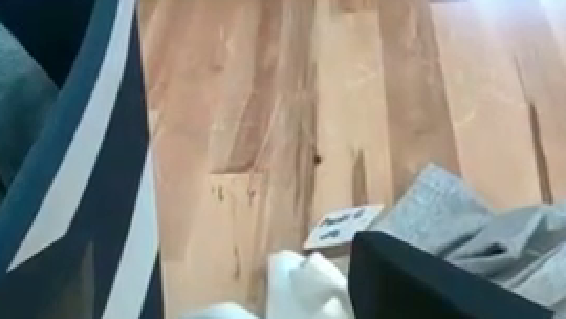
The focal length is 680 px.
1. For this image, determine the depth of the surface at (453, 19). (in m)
about 0.776 metres
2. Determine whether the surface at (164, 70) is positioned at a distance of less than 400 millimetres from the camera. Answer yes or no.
no
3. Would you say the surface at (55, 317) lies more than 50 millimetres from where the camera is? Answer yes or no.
yes
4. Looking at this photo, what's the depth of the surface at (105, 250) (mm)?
about 231 millimetres
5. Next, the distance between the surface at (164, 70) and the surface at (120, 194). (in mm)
about 496 millimetres
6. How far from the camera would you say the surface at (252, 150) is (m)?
about 0.605 metres
